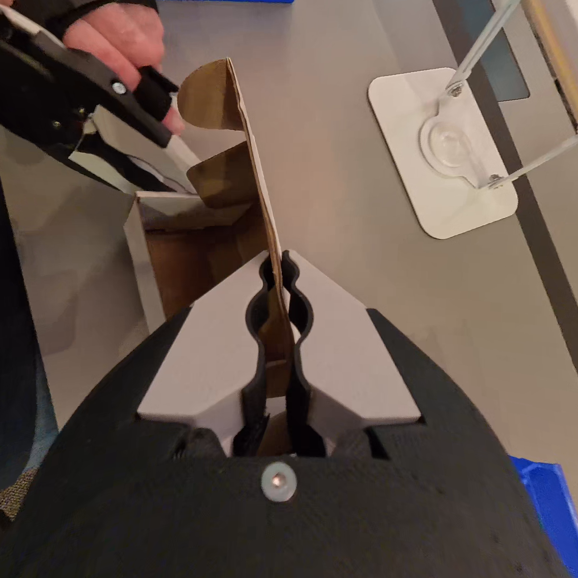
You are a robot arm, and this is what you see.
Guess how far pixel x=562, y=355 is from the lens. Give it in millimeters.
400 millimeters
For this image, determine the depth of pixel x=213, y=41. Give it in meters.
0.33 meters
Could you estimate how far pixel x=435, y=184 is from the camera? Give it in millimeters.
380 millimeters
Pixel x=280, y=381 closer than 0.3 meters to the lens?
yes
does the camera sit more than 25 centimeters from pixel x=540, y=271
yes
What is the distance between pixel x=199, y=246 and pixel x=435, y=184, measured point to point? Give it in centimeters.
31 centimeters
